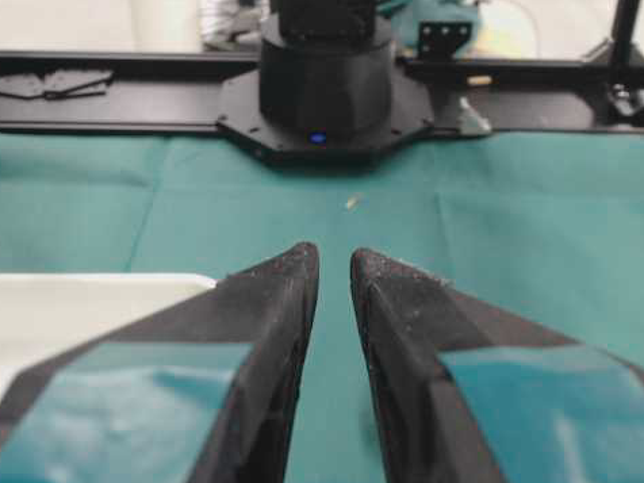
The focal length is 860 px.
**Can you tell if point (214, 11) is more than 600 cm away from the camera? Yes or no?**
no

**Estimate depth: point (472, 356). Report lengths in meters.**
0.094 m

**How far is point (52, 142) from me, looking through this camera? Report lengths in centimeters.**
80.9 cm

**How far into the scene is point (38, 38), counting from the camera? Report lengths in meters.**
2.661 m

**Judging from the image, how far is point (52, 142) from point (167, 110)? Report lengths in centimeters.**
12.5 cm

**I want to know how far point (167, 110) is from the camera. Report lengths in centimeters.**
87.7 cm

